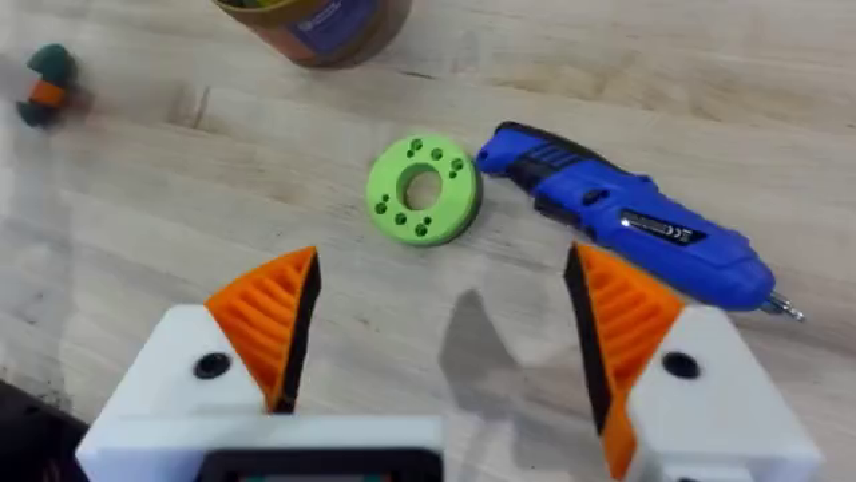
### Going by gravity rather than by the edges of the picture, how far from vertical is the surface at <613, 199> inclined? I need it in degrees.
81

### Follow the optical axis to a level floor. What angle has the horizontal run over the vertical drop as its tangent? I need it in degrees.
19

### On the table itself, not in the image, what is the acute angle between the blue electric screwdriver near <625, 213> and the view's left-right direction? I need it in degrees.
35

